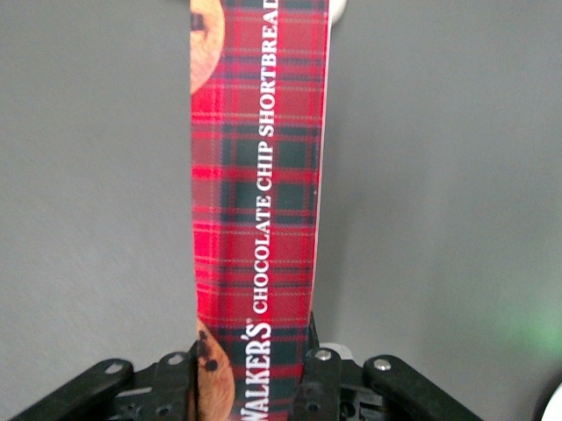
Input: Find the red cookie box and give the pixel. Write "skip" for anything that's not in the picture.
Output: (x=259, y=202)
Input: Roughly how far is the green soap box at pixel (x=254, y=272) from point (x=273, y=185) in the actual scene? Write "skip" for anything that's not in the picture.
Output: skip
Input: the depth at point (x=250, y=51)?
Output: approximately 8.9 centimeters
